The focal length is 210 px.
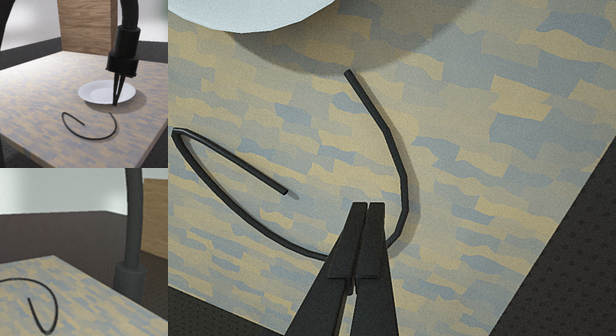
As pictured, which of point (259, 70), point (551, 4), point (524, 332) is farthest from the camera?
point (524, 332)

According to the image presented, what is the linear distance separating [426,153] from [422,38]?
0.080 m

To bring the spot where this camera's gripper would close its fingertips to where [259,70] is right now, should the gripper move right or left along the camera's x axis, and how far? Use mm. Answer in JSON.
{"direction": "left", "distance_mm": 95}

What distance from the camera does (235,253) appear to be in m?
0.227

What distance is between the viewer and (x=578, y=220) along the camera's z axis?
2.454 ft

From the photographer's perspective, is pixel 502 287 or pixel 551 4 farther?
pixel 502 287

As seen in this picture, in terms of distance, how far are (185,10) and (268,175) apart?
12.7 cm

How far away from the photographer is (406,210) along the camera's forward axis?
171 millimetres

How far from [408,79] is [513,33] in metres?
0.071

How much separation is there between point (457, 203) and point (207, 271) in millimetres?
293

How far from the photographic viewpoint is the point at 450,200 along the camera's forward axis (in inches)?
6.64

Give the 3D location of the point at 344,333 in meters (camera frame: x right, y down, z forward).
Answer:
(-0.052, 0.183, 0.231)

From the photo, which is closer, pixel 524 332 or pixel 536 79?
pixel 536 79

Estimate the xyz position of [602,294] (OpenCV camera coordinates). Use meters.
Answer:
(0.810, 0.489, 0.807)

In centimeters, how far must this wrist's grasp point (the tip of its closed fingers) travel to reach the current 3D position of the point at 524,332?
122.8

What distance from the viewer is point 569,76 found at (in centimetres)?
13.3

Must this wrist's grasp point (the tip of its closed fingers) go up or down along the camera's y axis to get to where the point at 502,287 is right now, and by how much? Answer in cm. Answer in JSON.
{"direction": "down", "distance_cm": 8.5}

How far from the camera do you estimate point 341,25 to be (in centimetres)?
14.8

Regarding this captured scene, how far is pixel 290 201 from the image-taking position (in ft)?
0.644

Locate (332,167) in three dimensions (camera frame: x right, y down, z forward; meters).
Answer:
(-0.051, -0.001, 0.179)

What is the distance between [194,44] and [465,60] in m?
0.216

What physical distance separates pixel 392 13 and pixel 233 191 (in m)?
0.211

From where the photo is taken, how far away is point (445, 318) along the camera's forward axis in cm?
20.1

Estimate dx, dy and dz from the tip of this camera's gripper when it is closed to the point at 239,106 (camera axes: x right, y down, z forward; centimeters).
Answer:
(-12.0, -7.2, 8.3)

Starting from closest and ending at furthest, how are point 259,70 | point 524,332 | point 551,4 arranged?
point 551,4
point 259,70
point 524,332

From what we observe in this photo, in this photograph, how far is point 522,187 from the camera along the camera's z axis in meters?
0.156
